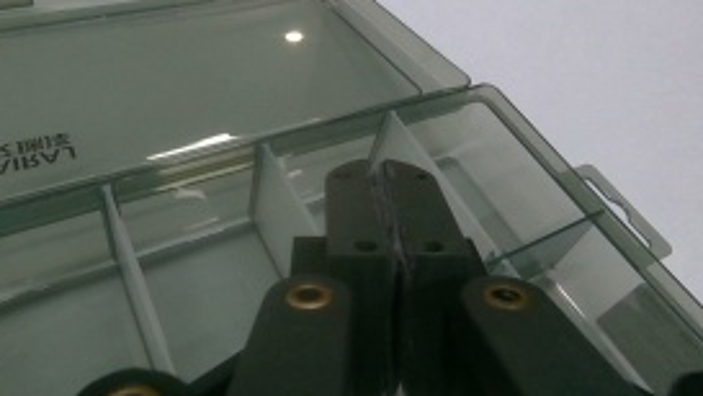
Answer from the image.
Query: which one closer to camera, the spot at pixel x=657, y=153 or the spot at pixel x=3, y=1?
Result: the spot at pixel x=3, y=1
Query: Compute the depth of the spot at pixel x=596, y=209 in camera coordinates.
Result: about 190 millimetres
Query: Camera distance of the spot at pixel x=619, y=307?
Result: about 194 millimetres
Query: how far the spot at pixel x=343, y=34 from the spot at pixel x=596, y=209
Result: about 143 millimetres
